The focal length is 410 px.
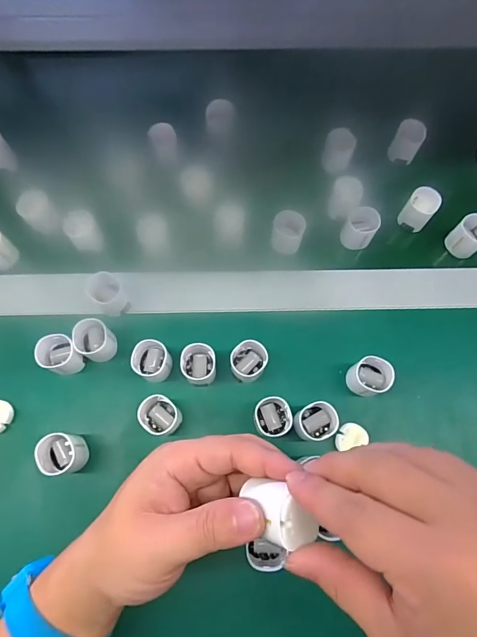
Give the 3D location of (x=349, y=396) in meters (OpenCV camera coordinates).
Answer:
(0.097, 0.068, 0.361)

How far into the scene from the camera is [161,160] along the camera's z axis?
437mm

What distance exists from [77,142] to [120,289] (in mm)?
877

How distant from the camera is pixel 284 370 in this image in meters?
0.372

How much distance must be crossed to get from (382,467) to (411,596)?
4.6cm

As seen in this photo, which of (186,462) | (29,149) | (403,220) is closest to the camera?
(186,462)

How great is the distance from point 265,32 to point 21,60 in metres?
0.569

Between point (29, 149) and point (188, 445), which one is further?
point (29, 149)

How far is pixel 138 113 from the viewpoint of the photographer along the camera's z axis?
105.9 centimetres

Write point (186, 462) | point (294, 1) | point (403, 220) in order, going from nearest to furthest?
1. point (186, 462)
2. point (403, 220)
3. point (294, 1)

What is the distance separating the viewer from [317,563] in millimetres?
192

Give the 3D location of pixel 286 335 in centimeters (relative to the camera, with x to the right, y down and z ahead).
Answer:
(4.4, 1.5, 38.6)

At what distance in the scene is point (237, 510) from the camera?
0.690 feet

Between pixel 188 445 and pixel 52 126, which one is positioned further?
pixel 52 126

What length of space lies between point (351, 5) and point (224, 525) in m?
1.269

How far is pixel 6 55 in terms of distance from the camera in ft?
3.053

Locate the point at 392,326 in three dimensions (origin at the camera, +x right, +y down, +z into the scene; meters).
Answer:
(0.142, 0.007, 0.383)

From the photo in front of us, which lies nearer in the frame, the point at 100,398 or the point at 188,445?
the point at 188,445

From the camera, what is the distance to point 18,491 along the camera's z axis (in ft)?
1.105

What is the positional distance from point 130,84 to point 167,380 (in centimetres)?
92.4

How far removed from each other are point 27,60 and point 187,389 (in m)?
0.977

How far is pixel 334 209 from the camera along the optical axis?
1.366 ft

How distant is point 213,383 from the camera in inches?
14.43
